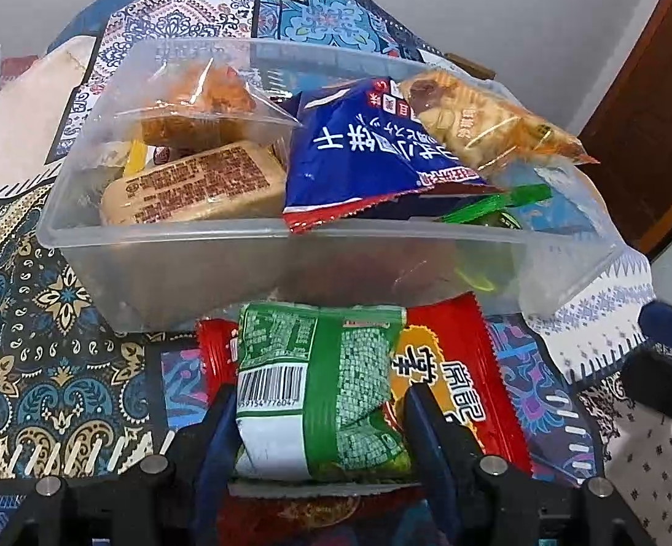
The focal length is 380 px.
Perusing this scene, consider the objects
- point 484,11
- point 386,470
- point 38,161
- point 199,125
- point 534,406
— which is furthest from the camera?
point 484,11

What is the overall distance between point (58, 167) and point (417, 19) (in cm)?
145.5

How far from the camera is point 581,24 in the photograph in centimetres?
122.7

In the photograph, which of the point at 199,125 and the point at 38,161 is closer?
the point at 199,125

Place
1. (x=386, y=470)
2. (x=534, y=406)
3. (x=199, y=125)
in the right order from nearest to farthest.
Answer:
1. (x=386, y=470)
2. (x=199, y=125)
3. (x=534, y=406)

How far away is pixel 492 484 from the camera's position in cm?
6.5

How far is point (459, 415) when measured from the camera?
123mm

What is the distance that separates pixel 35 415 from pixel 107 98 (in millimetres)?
142

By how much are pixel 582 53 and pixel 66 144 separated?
6.998 ft

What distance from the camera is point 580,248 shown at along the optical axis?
148mm

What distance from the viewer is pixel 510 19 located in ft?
4.031

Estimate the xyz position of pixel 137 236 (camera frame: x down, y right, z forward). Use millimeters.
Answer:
(-11, -57, 98)

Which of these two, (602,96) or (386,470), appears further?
(602,96)

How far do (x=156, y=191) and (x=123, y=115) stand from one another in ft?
0.166

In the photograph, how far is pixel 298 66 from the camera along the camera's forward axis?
0.684 ft

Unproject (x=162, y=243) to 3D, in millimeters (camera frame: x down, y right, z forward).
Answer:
(-9, -51, 102)

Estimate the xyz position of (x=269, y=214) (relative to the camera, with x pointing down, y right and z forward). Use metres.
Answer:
(-0.022, -0.024, 0.136)

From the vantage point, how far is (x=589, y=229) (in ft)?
0.896

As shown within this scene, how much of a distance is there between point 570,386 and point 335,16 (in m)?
0.491

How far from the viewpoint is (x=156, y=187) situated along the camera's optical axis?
0.129m

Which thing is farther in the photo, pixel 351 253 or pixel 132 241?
pixel 351 253

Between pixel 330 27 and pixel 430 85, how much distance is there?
12.07 inches

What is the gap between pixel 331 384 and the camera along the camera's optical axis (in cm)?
10.1
